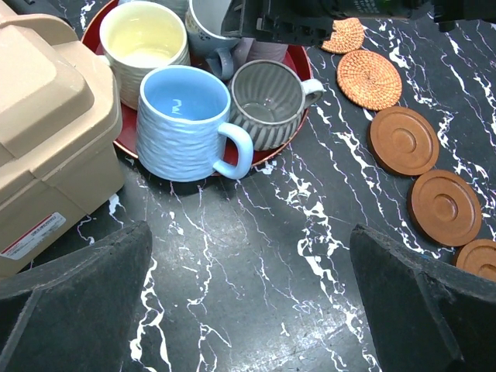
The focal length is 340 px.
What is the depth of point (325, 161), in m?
0.46
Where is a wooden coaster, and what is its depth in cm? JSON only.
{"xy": [404, 142], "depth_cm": 48.6}
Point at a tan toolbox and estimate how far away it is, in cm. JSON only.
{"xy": [27, 115], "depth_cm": 18.7}
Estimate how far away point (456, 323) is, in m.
0.07
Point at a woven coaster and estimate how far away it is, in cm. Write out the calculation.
Pixel: (369, 81)
Edges: (337, 69), (401, 90)
Size in the image = √((401 - 337)² + (90 - 69)²) = 67 px
Actual size ≈ 10.6 cm
Distance from the camera = focal length · actual size / size in the image = 340 · 10.6 / 67 = 53.8 cm
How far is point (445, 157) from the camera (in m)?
0.50
